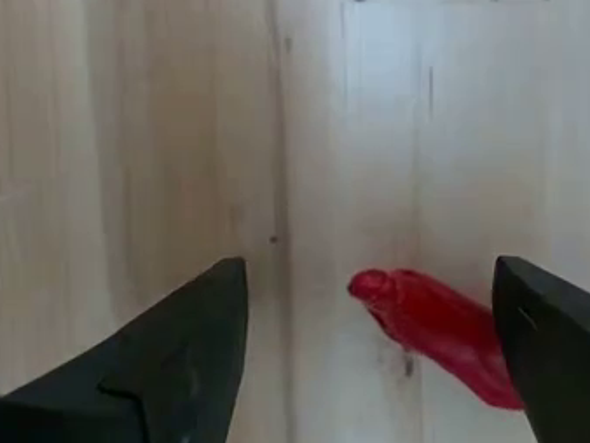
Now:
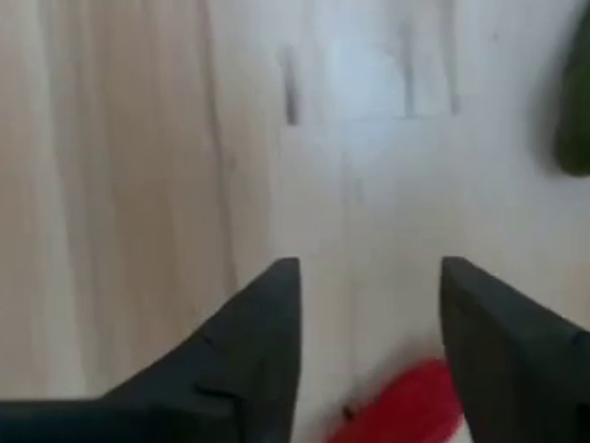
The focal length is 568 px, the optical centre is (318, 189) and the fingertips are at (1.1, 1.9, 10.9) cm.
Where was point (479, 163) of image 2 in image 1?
[570, 57]
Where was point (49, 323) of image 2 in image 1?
[71, 214]
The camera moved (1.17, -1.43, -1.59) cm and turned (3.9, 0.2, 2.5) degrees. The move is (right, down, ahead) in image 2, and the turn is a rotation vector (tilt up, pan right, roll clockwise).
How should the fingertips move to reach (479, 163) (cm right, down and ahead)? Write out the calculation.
Match in image 1: (570, 57)
Lens distortion: small
Without the rotation = (570, 57) rotated by (-3.9, -0.2, -2.5) degrees = (559, 87)
Shift in x = 559 - 479 = 80 px
Pixels from centre = 559 - 318 = 241 px
Depth = (focal length × move right - pixels from centre × move ahead) / shift = (568 × 1.17 - 241 × (-1.59)) / 80 = (664.56 - (-383.19)) / 80 = 1047.75 / 80 = 13.1 cm
Right of the camera = (x - centre x) × depth / focal length = (479 - 318) × 13.1 / 568 = 3.7 cm
Down from the camera = (y - centre y) × depth / focal length = (163 - 189) × 13.1 / 568 = -0.6 cm
From the fingertips = (right, down, depth) - fingertips = (3.7, -0.6, 13.1) - (1.1, 1.9, 10.9) = (2.6, -2.5, 2.2) cm
Between the fingers? no
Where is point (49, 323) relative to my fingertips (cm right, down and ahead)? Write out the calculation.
Match in image 1: (71, 214)
Lens distortion: small
Without the rotation = (71, 214) rotated by (-3.9, -0.2, -2.5) degrees = (69, 264)
Shift in y = 264 - 323 = -59 px
Pixels from centre = 264 - 189 = 75 px
Depth = (focal length × move down - pixels from centre × move ahead) / shift = (568 × (-1.43) - 75 × (-1.59)) / (-59) = (-812.24 - (-119.25)) / (-59) = -692.99 / (-59) = 11.7 cm
Right of the camera = (x - centre x) × depth / focal length = (49 - 318) × 11.7 / 568 = -5.5 cm
Down from the camera = (y - centre y) × depth / focal length = (323 - 189) × 11.7 / 568 = 2.8 cm
From the fingertips = (right, down, depth) - fingertips = (-5.5, 2.8, 11.7) - (1.1, 1.9, 10.9) = (-6.6, 0.9, 0.8) cm
Between the fingers? no
